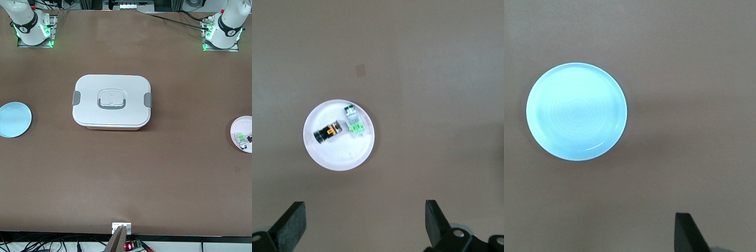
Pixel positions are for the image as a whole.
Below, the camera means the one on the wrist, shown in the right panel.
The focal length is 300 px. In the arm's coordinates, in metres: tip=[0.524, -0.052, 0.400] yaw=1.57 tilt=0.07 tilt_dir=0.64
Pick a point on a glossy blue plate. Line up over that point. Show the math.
Glossy blue plate: at (576, 112)
Spot straight below the gripper: (593, 107)
Gap right in the image ≈ -0.031 m
Gap up in the image ≈ -0.009 m
Image right, in the arm's axes = (cos(yaw), sin(yaw)) = (cos(1.57), sin(1.57)) = (0.001, 1.000)
Image up, in the arm's axes = (-sin(yaw), cos(yaw)) = (-1.000, 0.001)
Move = gap right × image right + gap up × image up = -0.031 × (0.001, 1.000) + (-0.009) × (-1.000, 0.001) = (0.009, -0.031) m
Target = tip + move = (0.524, -0.052) + (0.009, -0.031) = (0.533, -0.083) m
Distance to move = √(0.009² + (-0.031)²) = 0.032 m
Already lined up (within 0.02 m)? 0.032 ≥ 0.02, so no
